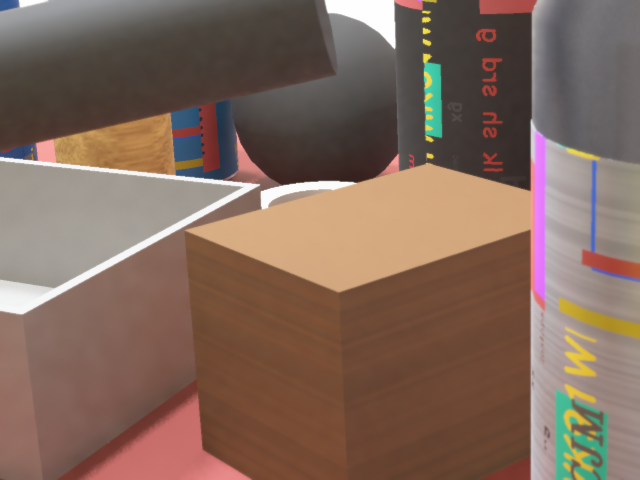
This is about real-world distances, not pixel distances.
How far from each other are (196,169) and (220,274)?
0.720ft

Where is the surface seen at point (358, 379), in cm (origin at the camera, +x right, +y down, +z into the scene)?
(0.8, 2.8, 28.0)

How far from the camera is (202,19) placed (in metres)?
0.214

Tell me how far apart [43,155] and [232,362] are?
0.309 metres

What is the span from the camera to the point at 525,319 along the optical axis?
1.010ft

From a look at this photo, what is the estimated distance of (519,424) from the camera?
1.032ft

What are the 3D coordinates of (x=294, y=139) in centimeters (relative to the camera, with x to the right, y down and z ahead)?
(-0.9, -3.5, 48.8)

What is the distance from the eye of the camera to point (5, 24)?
8.67 inches

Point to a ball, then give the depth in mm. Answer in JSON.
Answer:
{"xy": [328, 115], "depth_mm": 483}

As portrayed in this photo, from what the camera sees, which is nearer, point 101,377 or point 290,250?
point 290,250

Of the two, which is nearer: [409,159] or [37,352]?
[37,352]

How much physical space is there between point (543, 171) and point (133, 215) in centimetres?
22.1

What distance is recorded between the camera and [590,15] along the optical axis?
18.9 cm

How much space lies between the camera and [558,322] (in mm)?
207

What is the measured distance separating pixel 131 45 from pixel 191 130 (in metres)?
0.301

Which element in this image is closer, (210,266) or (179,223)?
(210,266)

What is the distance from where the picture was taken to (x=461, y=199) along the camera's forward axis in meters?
0.325

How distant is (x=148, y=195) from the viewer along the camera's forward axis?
15.88 inches
